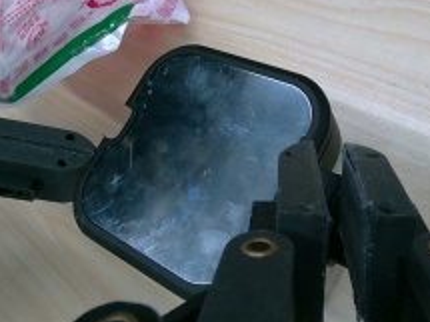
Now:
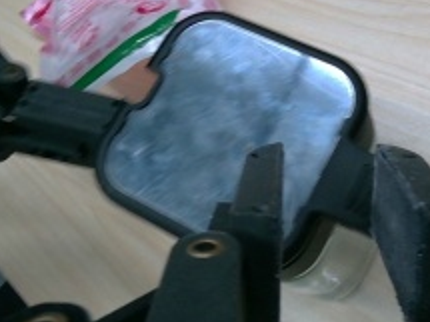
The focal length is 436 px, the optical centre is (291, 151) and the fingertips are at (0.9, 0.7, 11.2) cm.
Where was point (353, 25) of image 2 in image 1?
[321, 19]
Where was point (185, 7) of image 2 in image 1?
[140, 0]
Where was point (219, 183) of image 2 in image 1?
[178, 211]
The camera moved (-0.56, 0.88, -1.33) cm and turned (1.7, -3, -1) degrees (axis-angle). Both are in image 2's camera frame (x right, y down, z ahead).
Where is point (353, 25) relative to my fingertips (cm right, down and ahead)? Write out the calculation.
Match in image 1: (321, 19)
Lens distortion: small
Without the rotation = (321, 19) rotated by (-1.7, 3, 1) degrees = (346, 33)
Shift in y = 33 - 25 = 8 px, too small to triangulate
Depth by eye ~ 26.5 cm
Right of the camera = (x - centre x) * depth / focal length = (353 - 291) * 26.5 / 436 = 3.8 cm
Down from the camera = (y - centre y) * depth / focal length = (25 - 151) * 26.5 / 436 = -7.7 cm
From the fingertips = (right, down, depth) - fingertips = (3.8, -7.7, 26.5) - (0.9, 0.7, 11.2) = (2.9, -8.4, 15.3) cm
Would closing now pinch that exact spot? no
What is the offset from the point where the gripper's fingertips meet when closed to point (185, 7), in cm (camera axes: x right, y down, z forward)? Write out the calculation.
Match in image 1: (140, 0)
Lens distortion: small
Without the rotation = (140, 0) rotated by (-1.7, 3, 1) degrees = (169, 14)
Shift in x = 169 - 185 = -16 px
Pixels from centre = 169 - 291 = -122 px
Depth = (focal length * move right - pixels from centre * move ahead) / shift = (436 * (-0.56) - (-122) * (-1.33)) / (-16) = (-244.16 - 162.26) / (-16) = -406.42 / (-16) = 25.4 cm
Right of the camera = (x - centre x) * depth / focal length = (185 - 291) * 25.4 / 436 = -6.2 cm
Down from the camera = (y - centre y) * depth / focal length = (7 - 151) * 25.4 / 436 = -8.4 cm
From the fingertips = (right, down, depth) - fingertips = (-6.2, -8.4, 25.4) - (0.9, 0.7, 11.2) = (-7.1, -9.1, 14.2) cm
Would closing now pinch that exact spot? no
